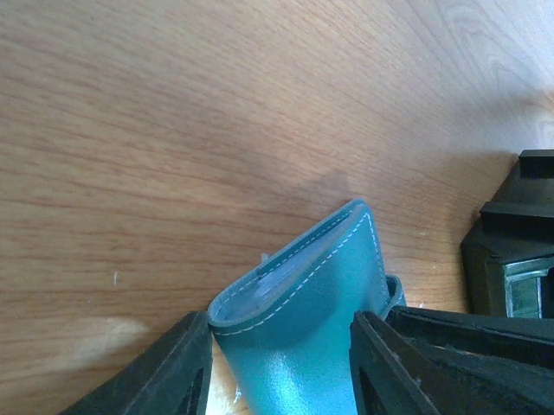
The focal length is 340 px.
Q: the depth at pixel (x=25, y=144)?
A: 6.8 centimetres
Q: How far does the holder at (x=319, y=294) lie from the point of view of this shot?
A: 10.1 centimetres
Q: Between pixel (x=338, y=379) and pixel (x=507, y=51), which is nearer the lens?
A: pixel (x=338, y=379)
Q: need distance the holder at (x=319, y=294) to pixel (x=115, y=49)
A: 8.3 centimetres
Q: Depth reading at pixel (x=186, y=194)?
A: 9.2 centimetres
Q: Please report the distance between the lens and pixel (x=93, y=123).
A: 7.5 centimetres
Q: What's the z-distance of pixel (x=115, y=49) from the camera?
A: 7.7 centimetres
